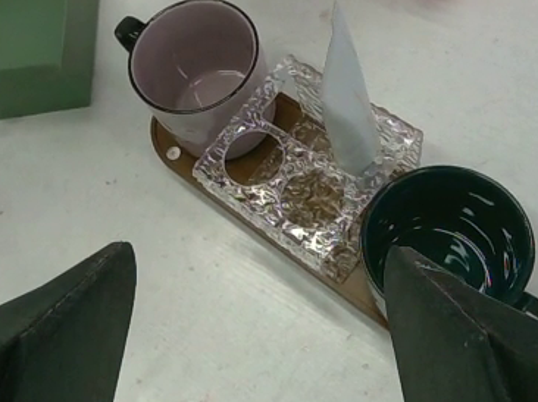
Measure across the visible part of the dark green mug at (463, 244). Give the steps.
True size ≈ 8.8 cm
Edges: (360, 235), (534, 251)
Size in pixels = √((534 − 360)² + (251 − 235)²) = 175 px
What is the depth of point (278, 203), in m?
0.335
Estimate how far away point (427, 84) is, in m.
0.464
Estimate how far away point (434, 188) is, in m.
0.329
